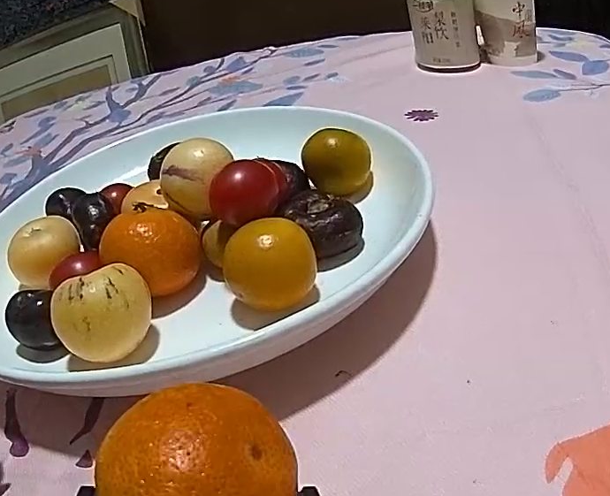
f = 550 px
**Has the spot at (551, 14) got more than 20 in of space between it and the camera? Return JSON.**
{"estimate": true}

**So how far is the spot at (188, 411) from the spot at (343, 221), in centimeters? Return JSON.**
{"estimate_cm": 15.2}

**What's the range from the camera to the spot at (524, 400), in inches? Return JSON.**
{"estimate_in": 7.0}

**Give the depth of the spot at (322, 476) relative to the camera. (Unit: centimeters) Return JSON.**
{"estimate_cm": 16.5}

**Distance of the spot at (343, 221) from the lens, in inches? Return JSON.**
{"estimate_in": 9.6}

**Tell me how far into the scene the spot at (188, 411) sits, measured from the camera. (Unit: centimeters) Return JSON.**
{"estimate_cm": 10.5}

